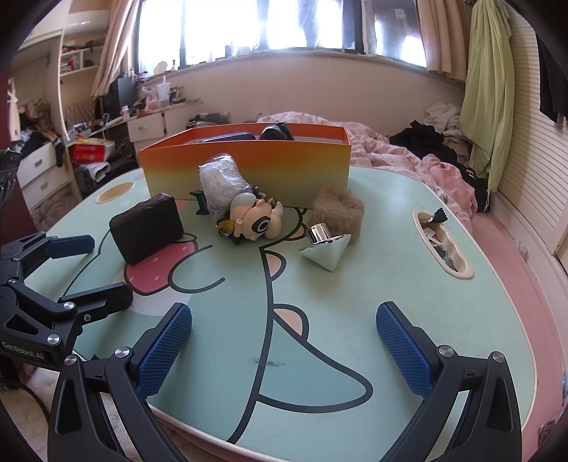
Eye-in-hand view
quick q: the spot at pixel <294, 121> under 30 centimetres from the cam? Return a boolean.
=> False
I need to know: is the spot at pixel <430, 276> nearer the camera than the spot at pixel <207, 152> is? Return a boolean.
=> True
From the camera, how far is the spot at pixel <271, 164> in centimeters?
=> 19.7 centimetres.
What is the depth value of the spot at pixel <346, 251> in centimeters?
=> 16.4 centimetres.
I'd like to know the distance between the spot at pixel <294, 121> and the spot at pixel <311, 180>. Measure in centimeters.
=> 59.4 centimetres.
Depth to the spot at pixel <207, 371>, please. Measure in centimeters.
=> 9.1 centimetres.
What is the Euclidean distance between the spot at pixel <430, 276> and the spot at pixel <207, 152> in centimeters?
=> 23.0 centimetres.
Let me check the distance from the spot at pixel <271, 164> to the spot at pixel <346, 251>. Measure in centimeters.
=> 10.4 centimetres.
